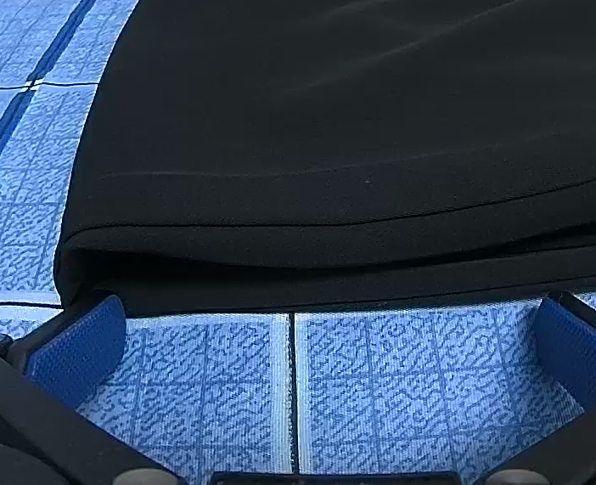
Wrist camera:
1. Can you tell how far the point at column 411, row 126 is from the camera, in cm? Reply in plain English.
Maybe 16.6 cm.
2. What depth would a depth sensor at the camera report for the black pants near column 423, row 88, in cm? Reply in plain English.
17.8 cm.
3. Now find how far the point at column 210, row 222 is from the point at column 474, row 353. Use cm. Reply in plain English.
~6.9 cm
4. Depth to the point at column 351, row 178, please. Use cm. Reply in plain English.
Roughly 14.7 cm.
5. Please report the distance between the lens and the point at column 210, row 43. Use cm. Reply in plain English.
Estimated at 20.9 cm.
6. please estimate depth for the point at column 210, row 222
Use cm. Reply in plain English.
Somewhere near 13.8 cm.
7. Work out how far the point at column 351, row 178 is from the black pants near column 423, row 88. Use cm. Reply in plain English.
Around 4.9 cm.
